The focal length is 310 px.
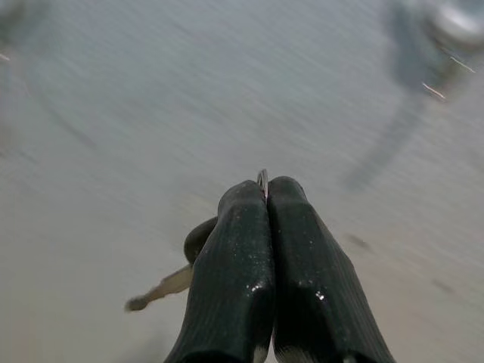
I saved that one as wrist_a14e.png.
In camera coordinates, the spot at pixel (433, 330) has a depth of 7.6 inches.
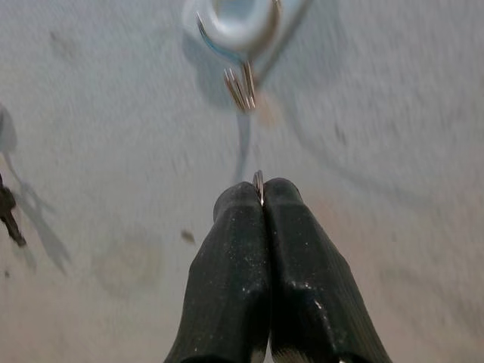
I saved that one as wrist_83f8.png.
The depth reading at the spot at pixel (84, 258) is 8.9 inches.
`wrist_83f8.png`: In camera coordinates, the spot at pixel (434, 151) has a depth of 4.0 inches.
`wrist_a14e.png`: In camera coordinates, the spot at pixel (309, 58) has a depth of 6.8 inches.
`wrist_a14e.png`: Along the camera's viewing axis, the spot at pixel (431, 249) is 7.1 inches out.
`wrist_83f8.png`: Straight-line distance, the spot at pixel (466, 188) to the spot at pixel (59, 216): 9.6 inches.
